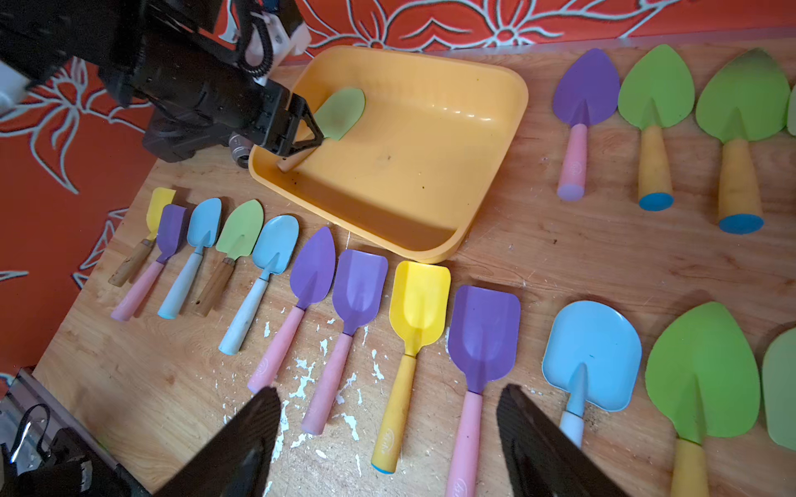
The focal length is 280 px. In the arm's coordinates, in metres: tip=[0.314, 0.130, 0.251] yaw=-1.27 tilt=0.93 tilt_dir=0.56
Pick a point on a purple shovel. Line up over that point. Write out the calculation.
Purple shovel: pixel (587, 92)
Going straight down, the gripper lands at: (461, 385)
Offset right in the image ≈ 0.194 m
Offset up in the image ≈ 0.324 m
Image right, in the arm's axes = (cos(yaw), sin(yaw)) = (cos(-1.27), sin(-1.27)) = (0.296, -0.955)
Image up, in the arm's axes = (-sin(yaw), cos(yaw)) = (0.955, 0.296)
Move = offset right · image right + offset up · image up = 0.194 · (0.296, -0.955) + 0.324 · (0.955, 0.296) = (0.367, -0.089) m
New position = tip + move = (0.314, 0.130) + (0.367, -0.089) = (0.681, 0.041) m
Length of the move = √(0.367² + (-0.089)²) = 0.378 m
Lined up to begin with (within 0.02 m)? 0.378 ≥ 0.02, so no
